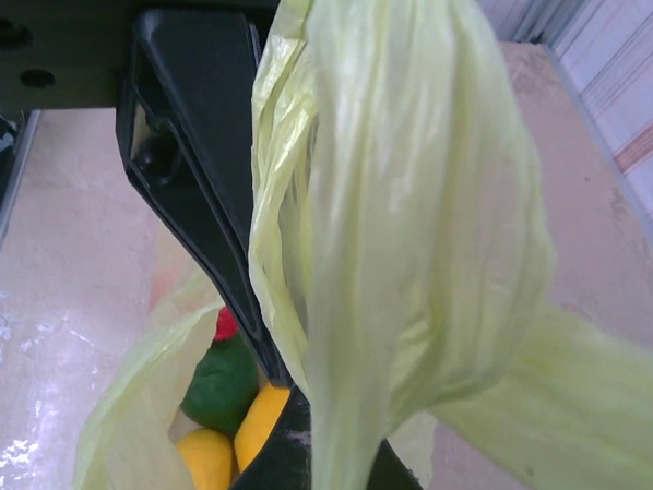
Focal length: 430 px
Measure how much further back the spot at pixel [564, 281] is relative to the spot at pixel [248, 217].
15.3 in.
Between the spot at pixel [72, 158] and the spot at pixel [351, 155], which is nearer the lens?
The spot at pixel [351, 155].
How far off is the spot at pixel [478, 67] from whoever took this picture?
3.0 in.
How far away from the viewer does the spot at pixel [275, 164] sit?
2.9 in.
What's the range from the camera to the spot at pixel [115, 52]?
3.5 in.
